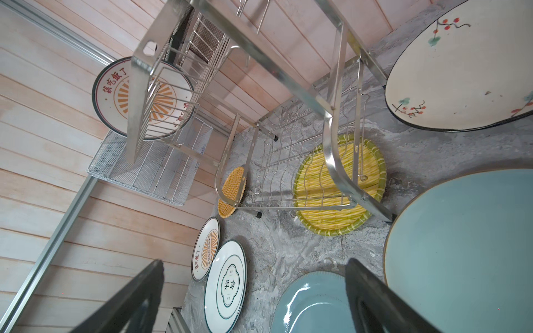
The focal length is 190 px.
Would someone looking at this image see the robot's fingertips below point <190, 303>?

No

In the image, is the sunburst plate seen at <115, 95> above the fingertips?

Yes

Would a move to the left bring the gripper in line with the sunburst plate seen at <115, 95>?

Yes

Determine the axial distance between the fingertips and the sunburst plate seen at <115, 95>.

322 millimeters

